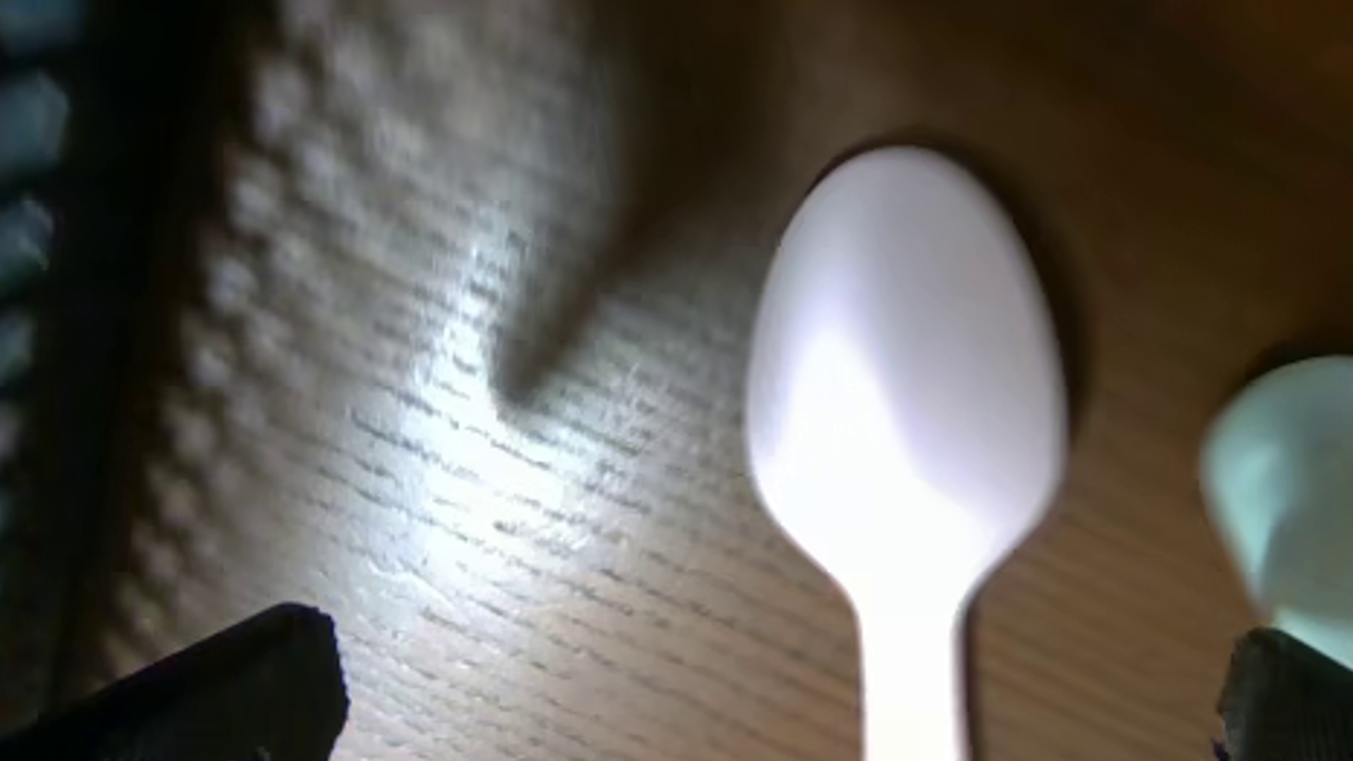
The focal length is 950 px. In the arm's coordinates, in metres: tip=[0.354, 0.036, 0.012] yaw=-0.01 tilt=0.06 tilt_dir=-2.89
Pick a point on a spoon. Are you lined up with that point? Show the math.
Spoon: pixel (907, 379)
Going straight down, the gripper lands at: (785, 531)
Offset right in the image ≈ 0.014 m
Offset up in the image ≈ 0.025 m
Image right, in the arm's axes = (cos(yaw), sin(yaw)) = (cos(-0.01), sin(-0.01)) = (1.000, -0.010)
Image up, in the arm's axes = (-sin(yaw), cos(yaw)) = (0.010, 1.000)
Move = offset right × image right + offset up × image up = 0.014 × (1.000, -0.010) + 0.025 × (0.010, 1.000) = (0.014, 0.025) m
Target = tip + move = (0.354, 0.036) + (0.014, 0.025) = (0.368, 0.061) m
Distance to move = √(0.014² + 0.025²) = 0.029 m
Lined up (within 0.02 m)? 0.029 ≥ 0.02, so no
